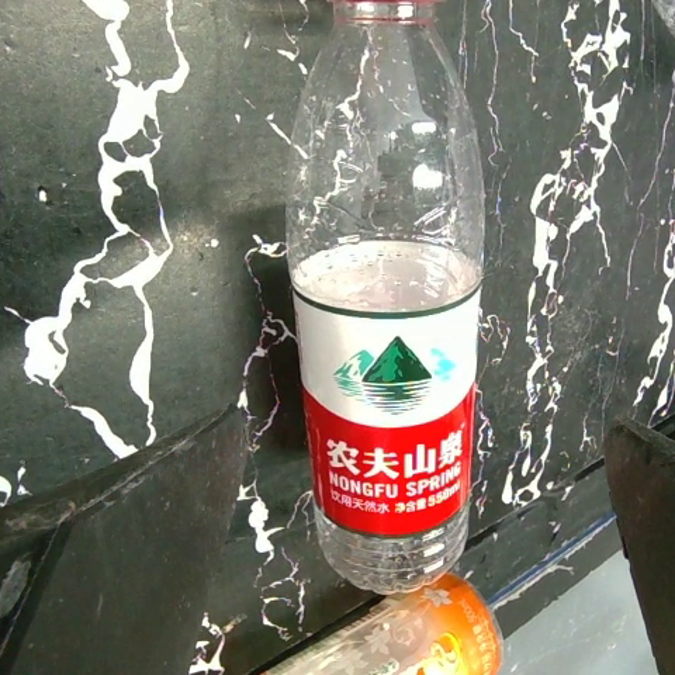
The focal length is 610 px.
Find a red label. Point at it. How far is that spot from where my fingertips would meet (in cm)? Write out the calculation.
Where the fingertips would meet: pixel (421, 420), depth ≈ 14.9 cm
Red label: pixel (393, 474), depth ≈ 20.3 cm
Ahead = object depth - fingertip depth = 20.3 - 14.9 = 5.4 cm
Right of the fingertips ≈ -1.0 cm
Down from the fingertips ≈ 2.5 cm
Distance = √(ahead² + right² + down²) = √(5.4² + (-1.0)² + 2.5²) = 6.0 cm
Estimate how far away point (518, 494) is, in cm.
38.6
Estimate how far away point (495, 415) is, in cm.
33.6
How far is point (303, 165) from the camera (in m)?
0.173
